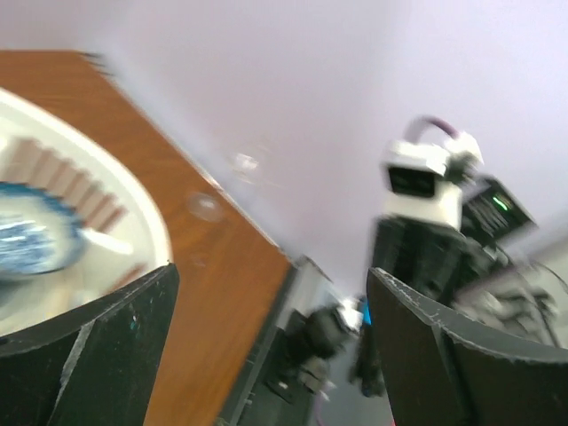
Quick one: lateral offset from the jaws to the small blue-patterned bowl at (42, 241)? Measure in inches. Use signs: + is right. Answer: -11.0
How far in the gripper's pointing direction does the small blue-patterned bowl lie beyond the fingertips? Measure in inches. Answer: 6.5
